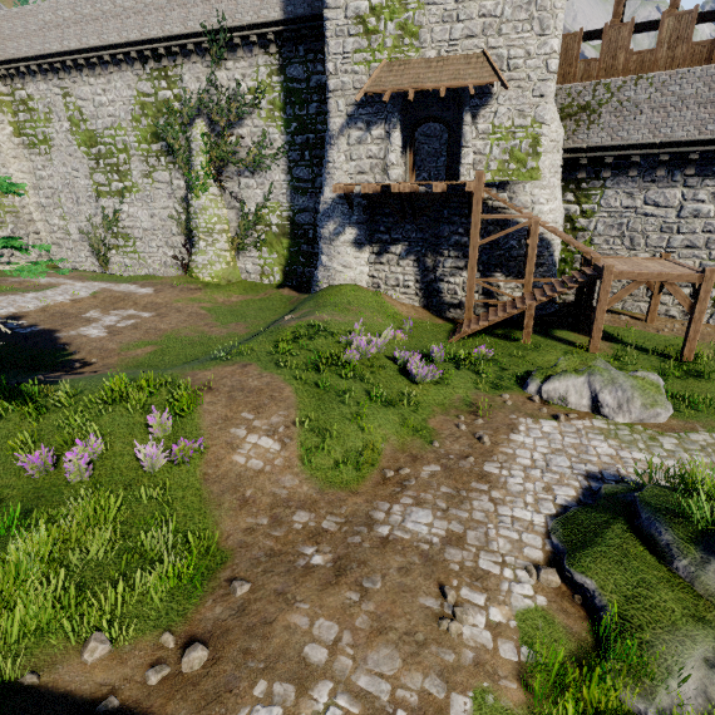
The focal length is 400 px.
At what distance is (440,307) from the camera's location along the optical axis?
19.2 meters

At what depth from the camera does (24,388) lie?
1061 cm

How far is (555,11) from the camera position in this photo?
1446cm

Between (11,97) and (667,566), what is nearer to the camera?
(667,566)

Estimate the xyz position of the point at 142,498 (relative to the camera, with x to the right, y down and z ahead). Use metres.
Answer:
(-4.04, 2.64, 7.81)

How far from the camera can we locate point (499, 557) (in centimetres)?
681

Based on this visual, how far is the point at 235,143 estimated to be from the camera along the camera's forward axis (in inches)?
903

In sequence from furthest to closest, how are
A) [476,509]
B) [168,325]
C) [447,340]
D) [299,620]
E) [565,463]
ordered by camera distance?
[168,325]
[447,340]
[565,463]
[476,509]
[299,620]

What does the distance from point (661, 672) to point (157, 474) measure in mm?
8612

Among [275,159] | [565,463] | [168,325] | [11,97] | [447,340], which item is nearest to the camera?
[565,463]

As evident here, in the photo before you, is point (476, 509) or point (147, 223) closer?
point (476, 509)

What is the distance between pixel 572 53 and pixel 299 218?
15.6m

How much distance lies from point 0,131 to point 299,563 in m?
36.8

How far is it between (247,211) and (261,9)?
10123 mm

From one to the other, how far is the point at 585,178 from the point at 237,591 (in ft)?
68.1

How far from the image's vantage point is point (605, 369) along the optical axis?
11536mm

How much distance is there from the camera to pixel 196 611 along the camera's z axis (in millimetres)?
5825

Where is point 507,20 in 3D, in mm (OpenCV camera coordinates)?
(5900, -13241, 15010)

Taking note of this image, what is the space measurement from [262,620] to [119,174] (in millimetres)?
30002

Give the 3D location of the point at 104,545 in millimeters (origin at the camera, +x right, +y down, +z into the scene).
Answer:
(-3756, 2779, 6231)

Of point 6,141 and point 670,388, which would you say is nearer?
point 670,388

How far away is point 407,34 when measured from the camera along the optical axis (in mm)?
16217

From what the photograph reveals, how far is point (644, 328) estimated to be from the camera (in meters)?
16.8
